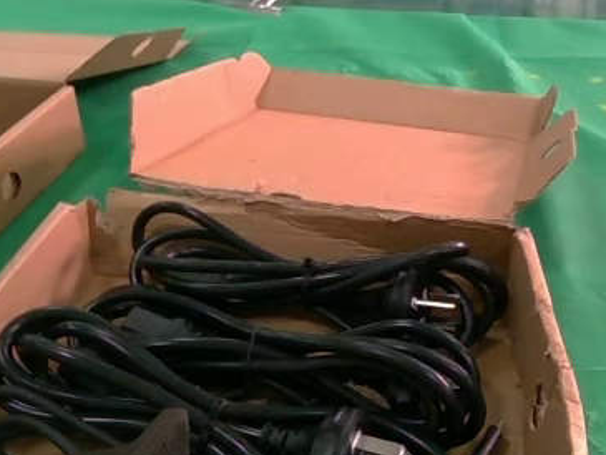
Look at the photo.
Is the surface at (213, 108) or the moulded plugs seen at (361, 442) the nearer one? moulded plugs seen at (361, 442)
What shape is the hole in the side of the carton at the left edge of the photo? Round or oval
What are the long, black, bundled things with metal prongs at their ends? Power cords
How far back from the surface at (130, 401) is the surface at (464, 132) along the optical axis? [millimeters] 194
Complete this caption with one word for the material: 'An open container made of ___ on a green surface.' Cardboard
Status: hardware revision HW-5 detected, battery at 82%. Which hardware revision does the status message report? The status message reports hardware revision HW-5.
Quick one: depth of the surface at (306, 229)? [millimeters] 358
